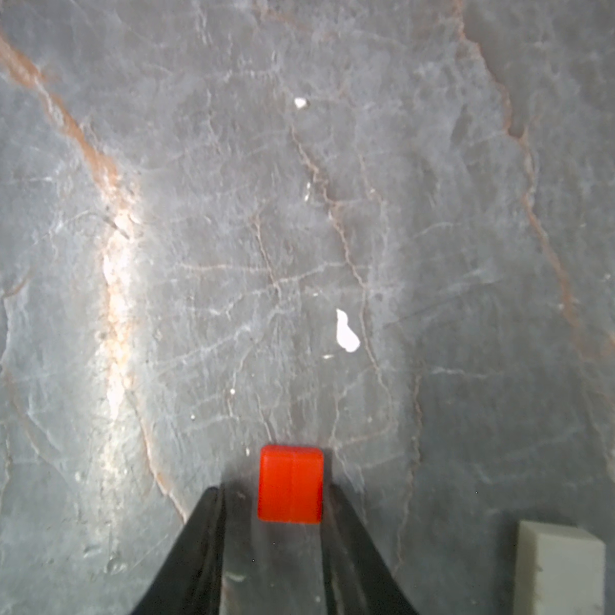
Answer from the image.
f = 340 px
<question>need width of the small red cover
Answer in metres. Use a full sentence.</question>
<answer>The estimated width of the small red cover is 0.017 meters.</answer>
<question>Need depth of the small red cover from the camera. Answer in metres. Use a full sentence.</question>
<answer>By my estimate, the small red cover is 0.092 meters from the camera.</answer>
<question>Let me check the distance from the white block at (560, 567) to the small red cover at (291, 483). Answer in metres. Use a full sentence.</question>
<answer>The Euclidean distance from the white block to the small red cover measures 0.072 meters.</answer>
